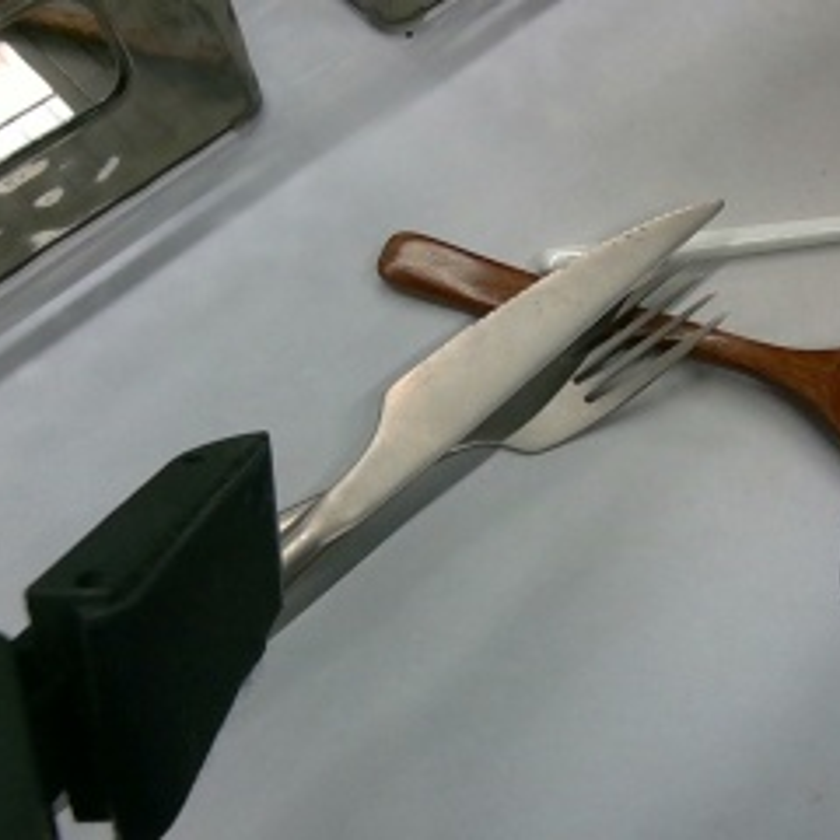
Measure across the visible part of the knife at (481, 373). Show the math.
Physical size ≈ 2.0 cm
Endpoints: (452, 338), (506, 402)
Apparent size = √((506 - 452)² + (402 - 338)²) = 84 px
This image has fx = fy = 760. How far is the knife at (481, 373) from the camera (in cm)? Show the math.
Depth = focal length · physical size / apparent size = 760 · 2.0 / 84 = 18.1 cm
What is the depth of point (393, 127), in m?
0.224
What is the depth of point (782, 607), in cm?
17.7
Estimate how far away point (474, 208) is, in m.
0.214
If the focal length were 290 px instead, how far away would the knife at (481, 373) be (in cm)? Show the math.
Depth = focal length · physical size / apparent size = 290 · 2.0 / 84 = 6.9 cm
